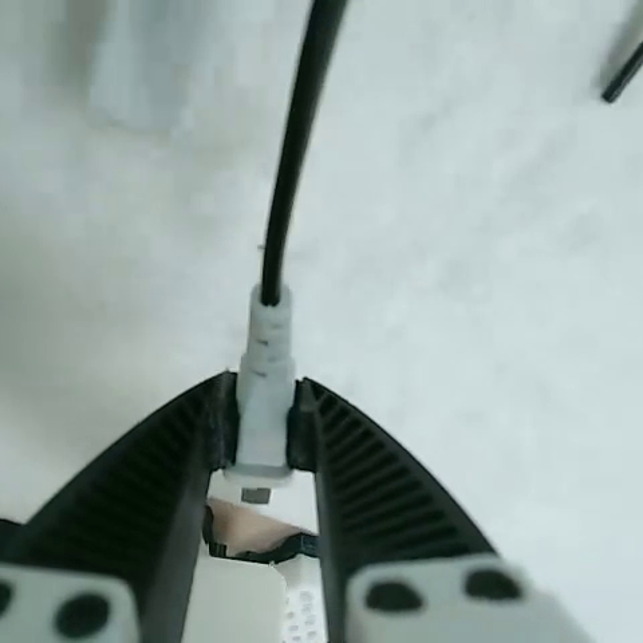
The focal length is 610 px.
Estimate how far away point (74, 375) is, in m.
0.209
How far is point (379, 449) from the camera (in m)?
0.107
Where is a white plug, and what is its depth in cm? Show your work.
Location: (265, 381)
Opposite edges: (236, 394), (292, 396)
Span in the image = √((292 − 236)² + (396 − 394)²) = 56 px
Physical span ≈ 1.2 cm
Depth = focal length × physical span ÷ span in the image = 610 × 1.2 ÷ 56 = 13.1 cm
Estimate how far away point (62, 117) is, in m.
0.156
